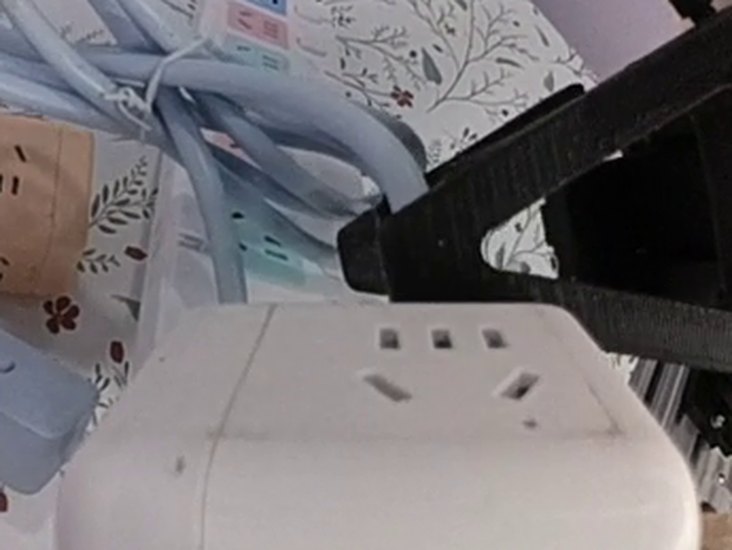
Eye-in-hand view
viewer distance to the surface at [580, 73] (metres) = 0.647
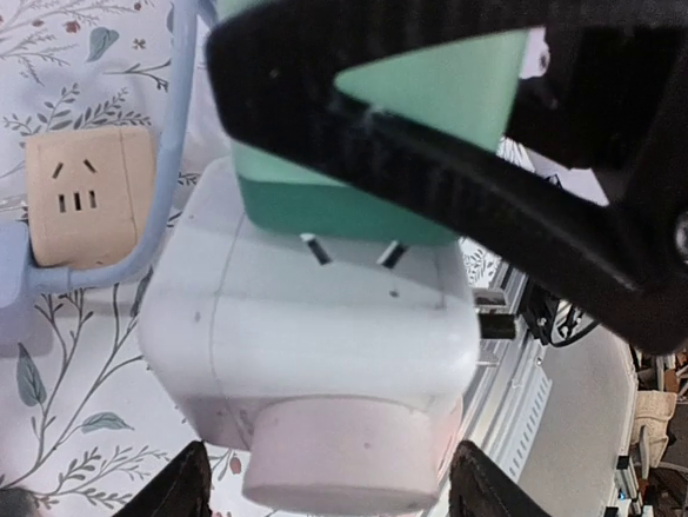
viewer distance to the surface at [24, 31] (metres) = 0.167
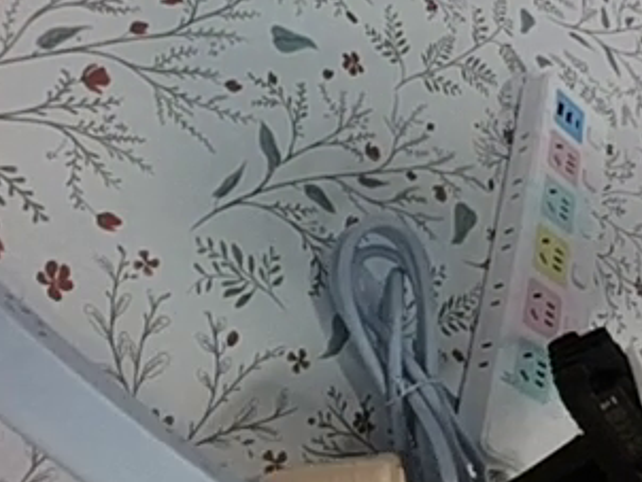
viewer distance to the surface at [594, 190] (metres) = 0.512
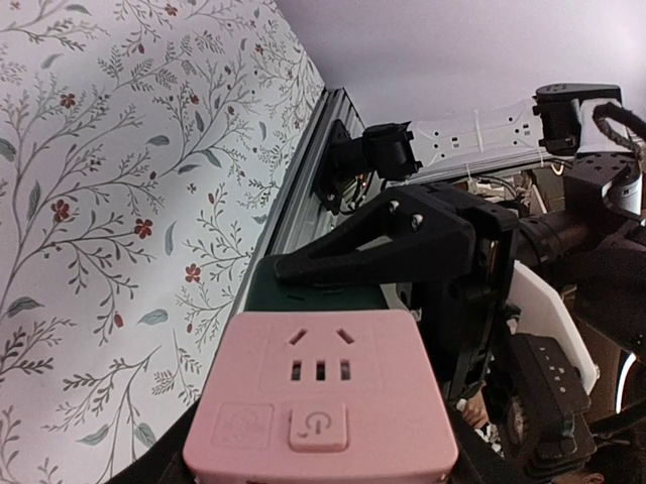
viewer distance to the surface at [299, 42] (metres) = 0.558
